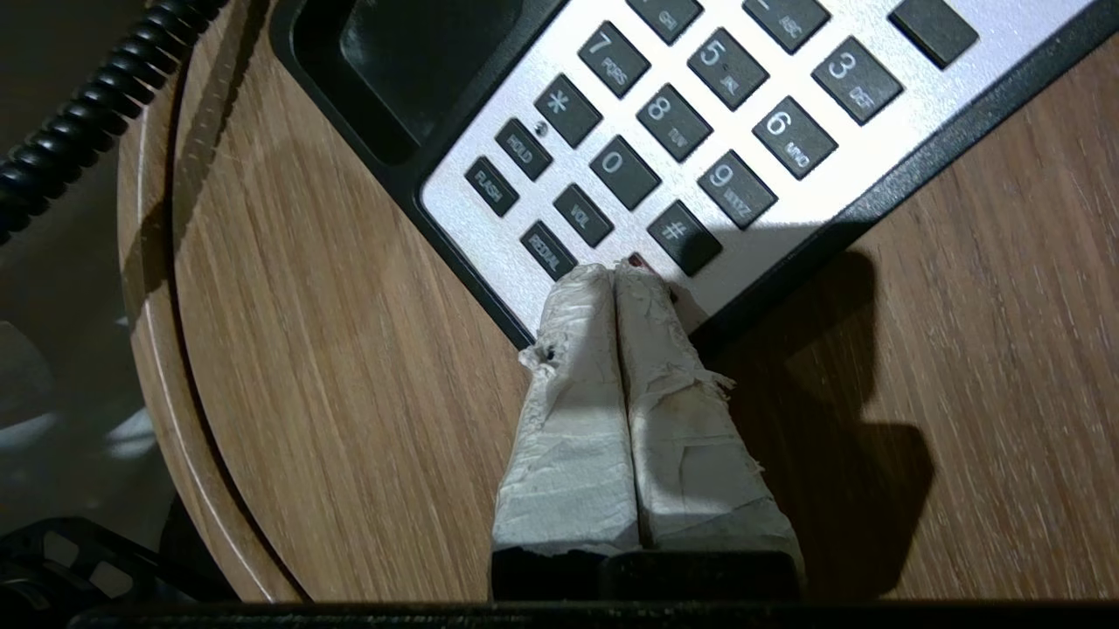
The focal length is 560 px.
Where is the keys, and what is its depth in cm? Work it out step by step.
Pixel: (674, 121)
Edges: (651, 99), (695, 146)
Apparent size = sqrt((695 - 651)^2 + (146 - 99)^2) = 64 px
Actual size ≈ 1.4 cm
Distance = focal length * actual size / apparent size = 560 * 1.4 / 64 = 12.2 cm
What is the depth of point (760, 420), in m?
0.163
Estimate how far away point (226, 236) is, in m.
0.206
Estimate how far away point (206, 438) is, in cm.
21.9
